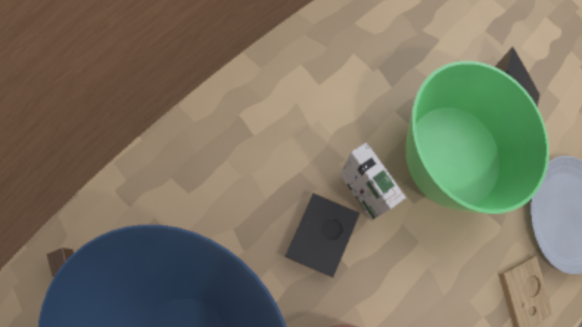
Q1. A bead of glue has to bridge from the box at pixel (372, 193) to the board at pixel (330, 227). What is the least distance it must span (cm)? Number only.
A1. 0.8

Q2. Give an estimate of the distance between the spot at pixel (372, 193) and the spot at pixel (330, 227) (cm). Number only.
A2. 6.4

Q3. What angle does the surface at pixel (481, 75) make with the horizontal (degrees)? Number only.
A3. 79

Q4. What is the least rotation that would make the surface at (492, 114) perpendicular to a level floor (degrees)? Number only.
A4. 13

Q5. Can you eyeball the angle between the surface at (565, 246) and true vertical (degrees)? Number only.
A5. 90

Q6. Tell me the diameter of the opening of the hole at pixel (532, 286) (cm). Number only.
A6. 2.5

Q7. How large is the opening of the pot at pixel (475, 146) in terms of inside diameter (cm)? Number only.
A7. 15.0

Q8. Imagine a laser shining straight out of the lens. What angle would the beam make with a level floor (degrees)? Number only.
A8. 74

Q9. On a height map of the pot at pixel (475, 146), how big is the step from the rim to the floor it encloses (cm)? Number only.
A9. 7.6

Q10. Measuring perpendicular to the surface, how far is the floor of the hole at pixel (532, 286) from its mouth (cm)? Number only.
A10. 0.5

